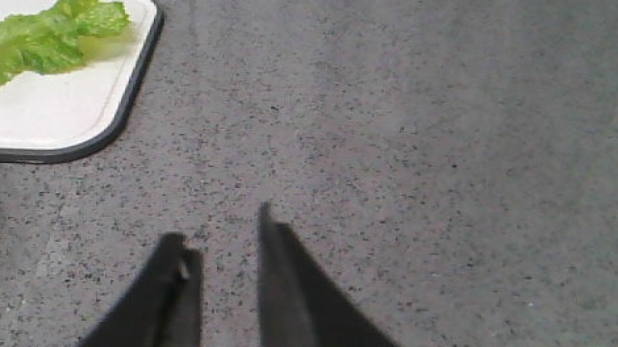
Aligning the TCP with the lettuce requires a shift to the left.
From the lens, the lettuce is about 505 mm away.
